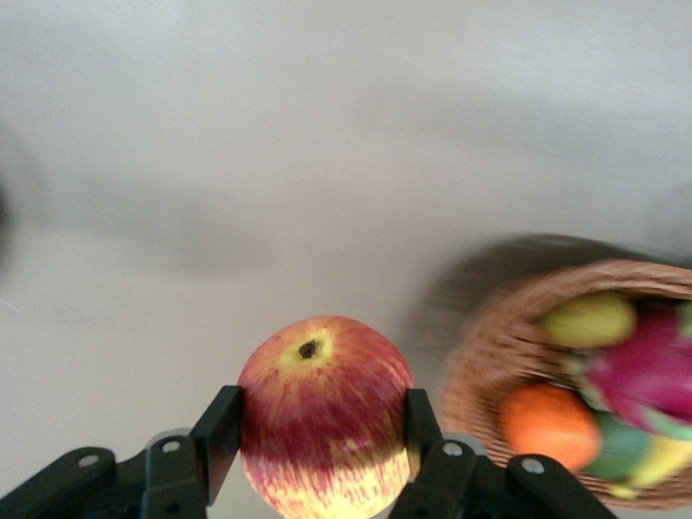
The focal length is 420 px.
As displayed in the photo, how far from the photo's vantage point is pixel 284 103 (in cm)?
29.9

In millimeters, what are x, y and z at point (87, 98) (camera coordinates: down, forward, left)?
(-117, 295, 186)

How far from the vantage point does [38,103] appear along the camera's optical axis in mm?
295

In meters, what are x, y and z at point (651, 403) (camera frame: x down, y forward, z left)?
(0.103, 0.305, -0.222)

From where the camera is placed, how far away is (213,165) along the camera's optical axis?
0.317 meters

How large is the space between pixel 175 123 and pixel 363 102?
0.451 feet

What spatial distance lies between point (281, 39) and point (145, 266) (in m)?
0.211

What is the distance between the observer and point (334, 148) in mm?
313

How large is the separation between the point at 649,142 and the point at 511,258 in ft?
0.433

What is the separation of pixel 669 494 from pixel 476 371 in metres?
0.232

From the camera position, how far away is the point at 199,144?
0.310m

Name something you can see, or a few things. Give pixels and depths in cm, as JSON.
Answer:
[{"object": "apple", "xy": [325, 427], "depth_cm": 12.7}]

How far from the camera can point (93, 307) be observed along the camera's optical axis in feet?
1.205

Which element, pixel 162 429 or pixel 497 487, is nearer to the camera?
pixel 497 487

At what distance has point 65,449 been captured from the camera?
43.9cm

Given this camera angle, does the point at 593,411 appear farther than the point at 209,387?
No

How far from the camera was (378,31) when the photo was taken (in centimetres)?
28.1

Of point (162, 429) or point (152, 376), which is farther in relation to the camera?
point (162, 429)
